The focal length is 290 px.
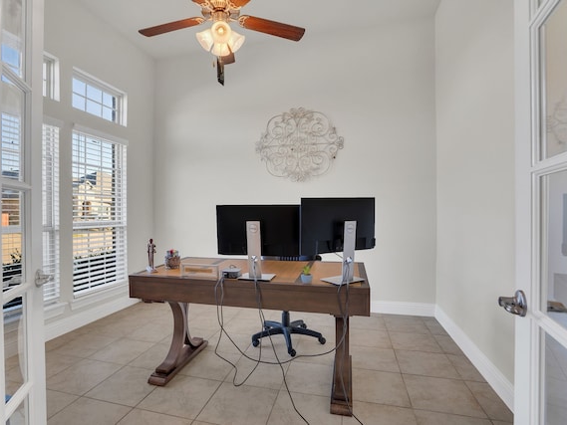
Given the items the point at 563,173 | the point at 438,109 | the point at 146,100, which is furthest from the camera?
the point at 146,100

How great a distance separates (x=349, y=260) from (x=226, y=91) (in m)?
3.06

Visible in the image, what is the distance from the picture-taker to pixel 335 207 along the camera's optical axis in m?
1.72

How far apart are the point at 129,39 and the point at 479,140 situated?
13.2ft

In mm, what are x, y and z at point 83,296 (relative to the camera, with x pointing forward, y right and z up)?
(2948, -2127, -887)

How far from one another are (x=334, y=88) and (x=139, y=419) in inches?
142

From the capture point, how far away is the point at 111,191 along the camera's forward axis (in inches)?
132

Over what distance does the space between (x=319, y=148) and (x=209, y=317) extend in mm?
2360

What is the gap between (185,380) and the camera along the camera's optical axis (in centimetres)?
200

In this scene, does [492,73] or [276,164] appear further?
[276,164]

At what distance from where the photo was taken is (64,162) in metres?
2.73

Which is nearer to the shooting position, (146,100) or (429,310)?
(429,310)

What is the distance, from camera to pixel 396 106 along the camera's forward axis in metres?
3.34

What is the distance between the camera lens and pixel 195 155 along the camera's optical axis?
390cm

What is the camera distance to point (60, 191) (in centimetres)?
271

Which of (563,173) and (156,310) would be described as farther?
(156,310)

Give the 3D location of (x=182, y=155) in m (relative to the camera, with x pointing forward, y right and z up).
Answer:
(3.94, -1.41, 0.79)

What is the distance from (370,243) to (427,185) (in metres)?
1.86

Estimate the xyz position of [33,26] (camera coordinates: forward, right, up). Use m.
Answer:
(0.98, -0.89, 0.66)

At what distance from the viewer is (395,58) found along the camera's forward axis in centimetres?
335

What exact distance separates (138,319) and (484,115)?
376 cm

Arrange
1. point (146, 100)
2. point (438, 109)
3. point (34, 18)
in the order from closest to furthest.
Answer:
1. point (34, 18)
2. point (438, 109)
3. point (146, 100)

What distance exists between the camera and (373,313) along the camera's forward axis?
3363mm
